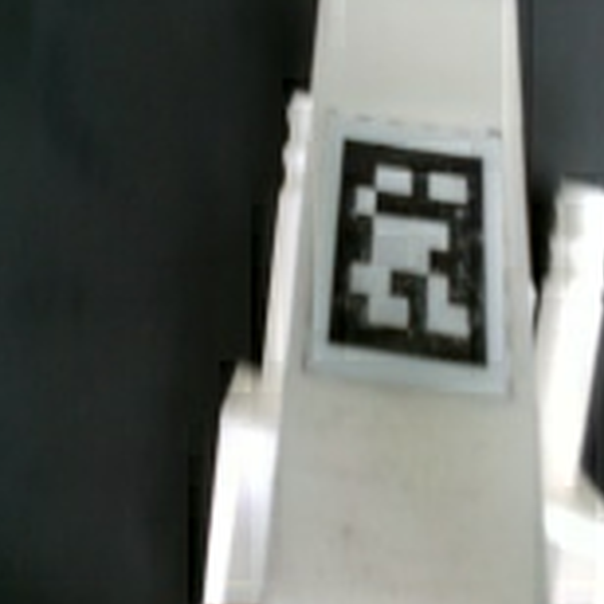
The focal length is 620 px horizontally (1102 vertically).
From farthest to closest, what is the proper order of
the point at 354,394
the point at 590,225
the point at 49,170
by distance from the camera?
1. the point at 49,170
2. the point at 590,225
3. the point at 354,394

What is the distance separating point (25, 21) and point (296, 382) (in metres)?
0.128

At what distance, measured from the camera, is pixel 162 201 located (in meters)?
0.172

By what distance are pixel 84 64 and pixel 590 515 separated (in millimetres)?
146

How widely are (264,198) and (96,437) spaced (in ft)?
0.200

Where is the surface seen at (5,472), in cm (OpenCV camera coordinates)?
(-8.3, 2.7, 18.1)

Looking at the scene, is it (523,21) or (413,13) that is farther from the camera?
(523,21)

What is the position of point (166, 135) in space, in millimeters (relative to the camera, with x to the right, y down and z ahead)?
(-36, -25, 171)

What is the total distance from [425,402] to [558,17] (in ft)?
0.394

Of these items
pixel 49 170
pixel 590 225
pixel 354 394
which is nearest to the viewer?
pixel 354 394

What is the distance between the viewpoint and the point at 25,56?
170 millimetres

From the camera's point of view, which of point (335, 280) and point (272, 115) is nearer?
point (335, 280)

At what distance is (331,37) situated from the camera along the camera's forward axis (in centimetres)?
8.9

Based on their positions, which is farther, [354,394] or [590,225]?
[590,225]

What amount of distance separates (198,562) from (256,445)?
0.043 metres

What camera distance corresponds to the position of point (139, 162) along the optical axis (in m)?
0.171

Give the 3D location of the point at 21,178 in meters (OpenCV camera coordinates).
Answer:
(-0.074, -0.018, 0.173)

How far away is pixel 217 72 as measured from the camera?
169 millimetres

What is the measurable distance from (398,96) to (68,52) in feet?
0.373

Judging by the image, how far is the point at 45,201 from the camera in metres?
0.173

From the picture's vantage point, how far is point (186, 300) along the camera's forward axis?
175 millimetres

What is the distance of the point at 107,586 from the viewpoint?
0.184m

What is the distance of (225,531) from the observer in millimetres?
153
